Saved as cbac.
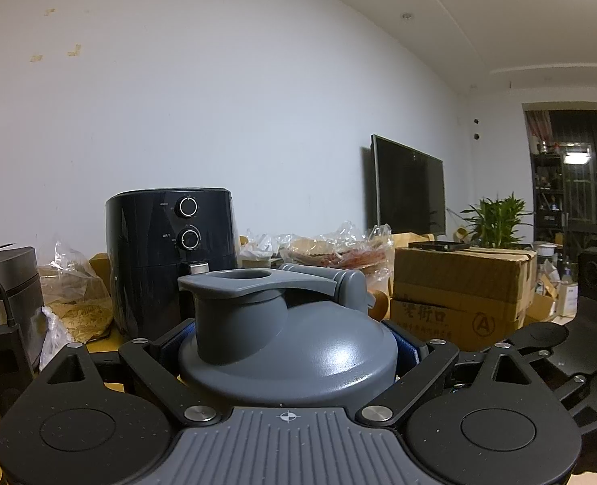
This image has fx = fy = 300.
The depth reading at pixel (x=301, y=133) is 124.1 centimeters.
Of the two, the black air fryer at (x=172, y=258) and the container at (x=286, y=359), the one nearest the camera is the container.
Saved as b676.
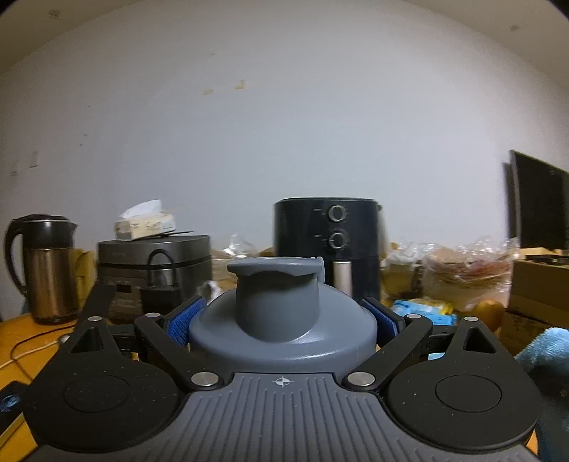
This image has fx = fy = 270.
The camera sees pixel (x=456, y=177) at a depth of 100.5 centimeters.
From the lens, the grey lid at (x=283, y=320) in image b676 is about 8.6 centimeters away.
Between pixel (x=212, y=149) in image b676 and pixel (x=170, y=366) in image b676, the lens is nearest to pixel (x=170, y=366) in image b676.
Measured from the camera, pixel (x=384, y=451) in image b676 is 3.6 centimeters away.
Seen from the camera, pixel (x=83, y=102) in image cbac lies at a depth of 66.7 centimeters.
